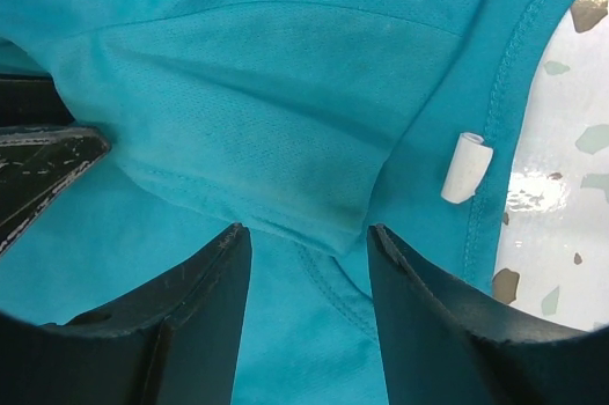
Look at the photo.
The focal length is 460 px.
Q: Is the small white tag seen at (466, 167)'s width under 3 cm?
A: Yes.
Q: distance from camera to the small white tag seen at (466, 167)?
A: 177 mm.
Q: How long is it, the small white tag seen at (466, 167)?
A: 28 mm.
